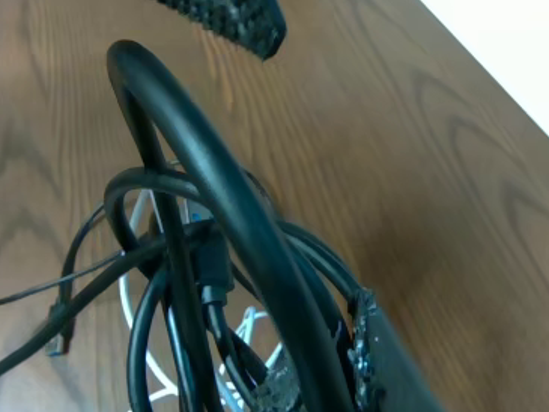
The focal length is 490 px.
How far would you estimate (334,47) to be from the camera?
633mm

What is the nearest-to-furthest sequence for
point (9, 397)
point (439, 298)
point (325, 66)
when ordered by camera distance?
point (9, 397)
point (439, 298)
point (325, 66)

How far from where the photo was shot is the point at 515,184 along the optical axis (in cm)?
50.6

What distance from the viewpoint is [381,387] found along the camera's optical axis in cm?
6.7

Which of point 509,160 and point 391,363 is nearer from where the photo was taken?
point 391,363

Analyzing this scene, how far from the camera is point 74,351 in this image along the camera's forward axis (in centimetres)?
39.9

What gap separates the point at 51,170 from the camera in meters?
0.50

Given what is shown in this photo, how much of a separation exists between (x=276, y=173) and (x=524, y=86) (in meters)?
0.33

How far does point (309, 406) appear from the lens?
0.07m

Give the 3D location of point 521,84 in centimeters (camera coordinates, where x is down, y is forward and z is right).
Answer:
(-15.0, 56.9, 30.7)

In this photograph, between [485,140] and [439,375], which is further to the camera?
[485,140]

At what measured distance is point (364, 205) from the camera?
1.592ft

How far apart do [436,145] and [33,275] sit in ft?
1.37

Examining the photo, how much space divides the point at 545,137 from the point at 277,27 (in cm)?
51.5

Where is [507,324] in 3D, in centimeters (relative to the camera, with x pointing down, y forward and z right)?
(10.4, 41.3, 20.5)

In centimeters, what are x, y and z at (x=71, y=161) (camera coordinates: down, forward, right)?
(-4.5, 50.9, -20.0)

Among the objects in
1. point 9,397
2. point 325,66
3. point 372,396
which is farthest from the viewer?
point 325,66

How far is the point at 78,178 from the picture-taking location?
496mm

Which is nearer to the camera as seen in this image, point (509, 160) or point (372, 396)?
point (372, 396)

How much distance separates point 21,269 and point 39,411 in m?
0.12

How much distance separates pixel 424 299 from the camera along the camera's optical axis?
1.400ft

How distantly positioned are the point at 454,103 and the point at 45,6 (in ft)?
1.79
